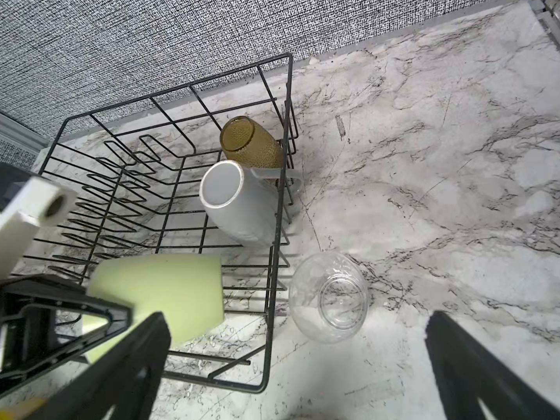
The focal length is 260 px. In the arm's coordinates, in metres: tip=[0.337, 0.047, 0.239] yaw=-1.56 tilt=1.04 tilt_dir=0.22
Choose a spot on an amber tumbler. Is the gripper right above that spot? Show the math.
Amber tumbler: at (250, 146)
Going straight down, the gripper lands at: (362, 339)
Offset right in the picture: about -0.099 m
Offset up in the picture: about 0.191 m
Picture right, in the arm's axes = (cos(yaw), sin(yaw)) = (cos(-1.56), sin(-1.56)) = (0.011, -1.000)
Picture up, in the arm's axes = (-sin(yaw), cos(yaw)) = (1.000, 0.011)
Move = offset right * picture right + offset up * picture up = -0.099 * (0.011, -1.000) + 0.191 * (1.000, 0.011) = (0.190, 0.101) m
New position = tip + move = (0.337, 0.047) + (0.190, 0.101) = (0.527, 0.148) m
Distance to move = sqrt(0.190^2 + 0.101^2) = 0.215 m
Lined up (within 0.02 m)? 0.215 >= 0.02, so no
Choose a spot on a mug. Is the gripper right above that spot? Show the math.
Mug: at (237, 195)
Going straight down, the gripper lands at: (362, 339)
Offset right in the picture: about -0.092 m
Offset up in the picture: about 0.114 m
Picture right, in the arm's axes = (cos(yaw), sin(yaw)) = (cos(-1.56), sin(-1.56)) = (0.011, -1.000)
Picture up, in the arm's axes = (-sin(yaw), cos(yaw)) = (1.000, 0.011)
Move = offset right * picture right + offset up * picture up = -0.092 * (0.011, -1.000) + 0.114 * (1.000, 0.011) = (0.113, 0.093) m
New position = tip + move = (0.337, 0.047) + (0.113, 0.093) = (0.450, 0.140) m
Distance to move = sqrt(0.113^2 + 0.093^2) = 0.146 m
Lined up (within 0.02 m)? 0.146 >= 0.02, so no
